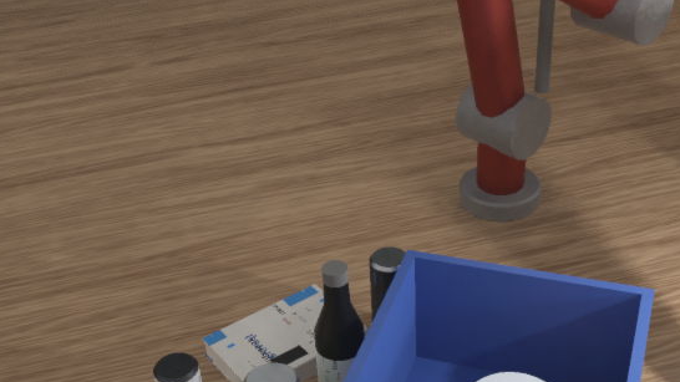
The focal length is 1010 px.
How far is the spot at pixel x=461, y=284 from me, looking through this camera?
[a] 1.3 meters
[b] 4.6 meters
[c] 2.4 meters
[d] 0.7 meters
a
Depth to the spot at pixel x=288, y=339, please.
[a] 1.4 meters
[b] 0.8 meters
a
I want to know how far the spot at pixel x=485, y=35 is from the camera.
[a] 0.4 meters
[b] 0.7 meters
[c] 1.4 meters
c
Please report the distance between the lens and the spot at pixel x=597, y=5.
[a] 1.4 meters
[b] 0.7 meters
[c] 0.3 meters
[d] 0.2 meters
a
